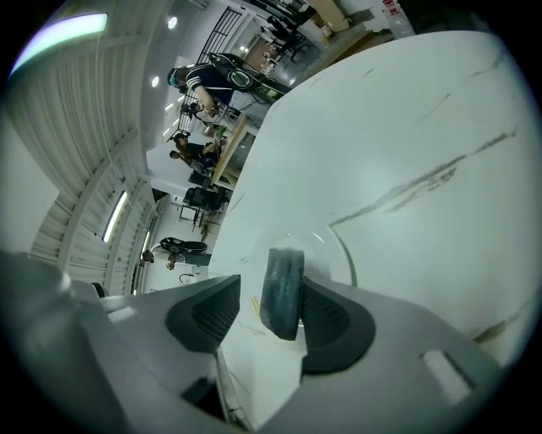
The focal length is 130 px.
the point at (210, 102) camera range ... 776mm.
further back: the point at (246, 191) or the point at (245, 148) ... The point at (245, 148).
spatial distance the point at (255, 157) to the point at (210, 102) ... 918mm.
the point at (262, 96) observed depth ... 833mm.
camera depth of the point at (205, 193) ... 2911mm.
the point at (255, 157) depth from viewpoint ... 373mm.
